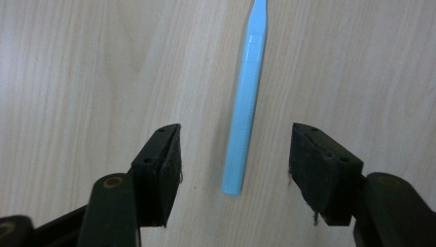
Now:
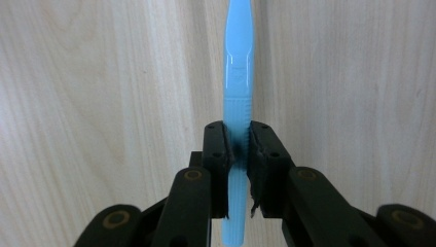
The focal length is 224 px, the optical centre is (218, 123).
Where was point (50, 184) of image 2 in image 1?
[64, 74]
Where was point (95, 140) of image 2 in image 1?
[122, 44]
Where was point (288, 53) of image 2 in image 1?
[317, 16]
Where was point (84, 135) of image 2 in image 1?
[115, 37]
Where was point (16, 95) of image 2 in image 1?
out of view
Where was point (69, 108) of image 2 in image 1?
[112, 9]
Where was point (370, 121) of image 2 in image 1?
[377, 102]
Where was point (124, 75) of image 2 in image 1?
out of view
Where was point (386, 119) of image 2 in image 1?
[392, 104]
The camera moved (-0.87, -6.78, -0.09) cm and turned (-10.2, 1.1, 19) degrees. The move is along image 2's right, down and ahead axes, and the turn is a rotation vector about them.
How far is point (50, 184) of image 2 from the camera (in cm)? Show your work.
In image 1: (64, 74)
Lens distortion: small
Without the rotation = (64, 74) rotated by (10.2, -1.1, -19) degrees = (37, 88)
Parallax in y = 88 - 184 = -96 px
Pixels from centre = 88 - 123 = -35 px
Depth = (focal length * move down - pixels from centre * move ahead) / parallax = (224 * (-6.78) - (-35) * (-0.09)) / (-96) = (-1518.72 - 3.15) / (-96) = -1521.87 / (-96) = 15.9 cm
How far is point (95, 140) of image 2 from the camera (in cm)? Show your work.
In image 1: (122, 44)
Lens distortion: small
Without the rotation = (122, 44) rotated by (10.2, -1.1, -19) degrees = (81, 36)
Parallax in y = 36 - 140 = -104 px
Pixels from centre = 36 - 123 = -87 px
Depth = (focal length * move down - pixels from centre * move ahead) / parallax = (224 * (-6.78) - (-87) * (-0.09)) / (-104) = (-1518.72 - 7.83) / (-104) = -1526.55 / (-104) = 14.7 cm
